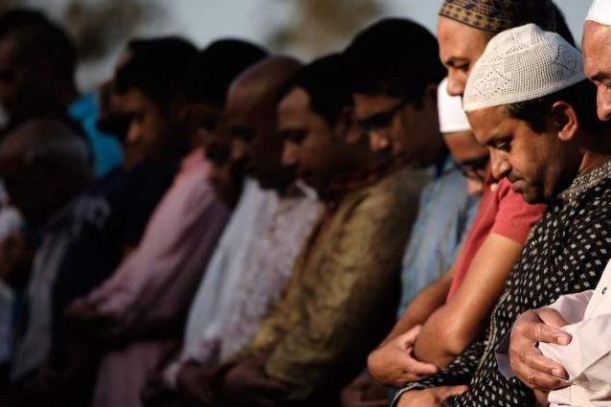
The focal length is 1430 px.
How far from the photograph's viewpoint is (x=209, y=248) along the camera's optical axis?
6725 millimetres

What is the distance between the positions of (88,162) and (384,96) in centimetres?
313

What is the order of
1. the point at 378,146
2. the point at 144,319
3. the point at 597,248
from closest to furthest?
the point at 597,248 → the point at 378,146 → the point at 144,319

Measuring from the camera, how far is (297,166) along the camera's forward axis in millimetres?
5578

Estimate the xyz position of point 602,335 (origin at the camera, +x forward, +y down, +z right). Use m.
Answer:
(3.14, 0.29, 0.66)

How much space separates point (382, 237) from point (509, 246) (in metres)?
1.26

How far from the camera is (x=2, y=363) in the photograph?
8107 millimetres

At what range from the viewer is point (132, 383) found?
6.70 m

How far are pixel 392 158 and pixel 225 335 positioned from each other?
3.51 ft

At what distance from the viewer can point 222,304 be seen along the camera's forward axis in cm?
618

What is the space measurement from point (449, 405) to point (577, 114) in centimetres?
87

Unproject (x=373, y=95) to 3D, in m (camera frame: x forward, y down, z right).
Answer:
(5.38, -0.41, 0.25)

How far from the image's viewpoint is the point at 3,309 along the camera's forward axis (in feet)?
26.9

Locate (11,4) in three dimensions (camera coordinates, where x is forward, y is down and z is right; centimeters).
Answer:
(1467, -202, -298)

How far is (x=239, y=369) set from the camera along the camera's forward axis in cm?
550

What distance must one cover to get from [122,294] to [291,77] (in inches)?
53.7

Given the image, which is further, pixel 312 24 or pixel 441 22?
pixel 312 24

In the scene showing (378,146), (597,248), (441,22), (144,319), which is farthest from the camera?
(144,319)

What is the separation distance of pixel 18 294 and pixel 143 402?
206 centimetres

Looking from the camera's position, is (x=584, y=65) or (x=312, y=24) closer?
(x=584, y=65)

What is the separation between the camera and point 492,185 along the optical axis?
14.2 feet

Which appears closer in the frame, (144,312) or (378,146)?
(378,146)

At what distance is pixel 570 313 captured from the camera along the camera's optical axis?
348 centimetres
